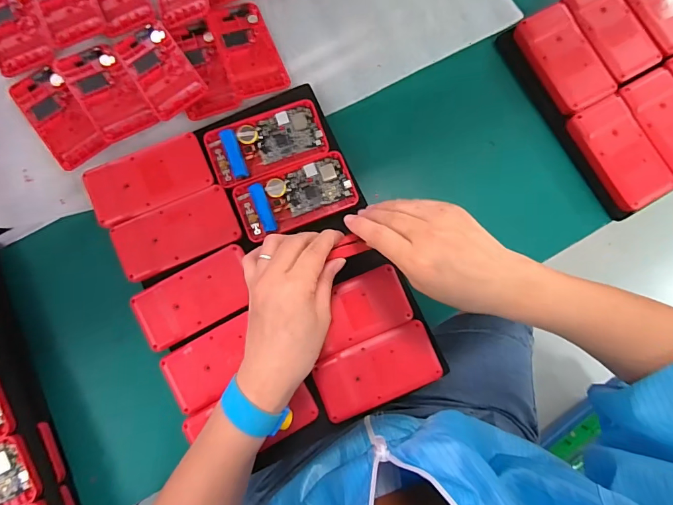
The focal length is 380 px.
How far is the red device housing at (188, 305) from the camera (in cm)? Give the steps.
Opposite edges: (133, 312), (243, 254)
Actual size ≈ 12.5 cm
Apparent size = √((243 - 133)² + (312 - 254)²) = 124 px
Depth = focal length · actual size / apparent size = 380 · 12.5 / 124 = 38.3 cm
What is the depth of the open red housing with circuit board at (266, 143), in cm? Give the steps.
Opposite edges: (211, 163), (321, 121)
Actual size ≈ 12.5 cm
Apparent size = √((321 - 211)² + (163 - 121)²) = 118 px
Depth = focal length · actual size / apparent size = 380 · 12.5 / 118 = 40.3 cm
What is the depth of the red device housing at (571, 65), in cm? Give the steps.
Opposite edges: (534, 14), (593, 104)
Actual size ≈ 11.9 cm
Apparent size = √((593 - 534)² + (104 - 14)²) = 108 px
Depth = focal length · actual size / apparent size = 380 · 11.9 / 108 = 41.9 cm
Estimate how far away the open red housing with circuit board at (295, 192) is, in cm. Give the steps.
Opposite edges: (240, 217), (350, 174)
Actual size ≈ 12.5 cm
Apparent size = √((350 - 240)² + (217 - 174)²) = 118 px
Depth = focal length · actual size / apparent size = 380 · 12.5 / 118 = 40.3 cm
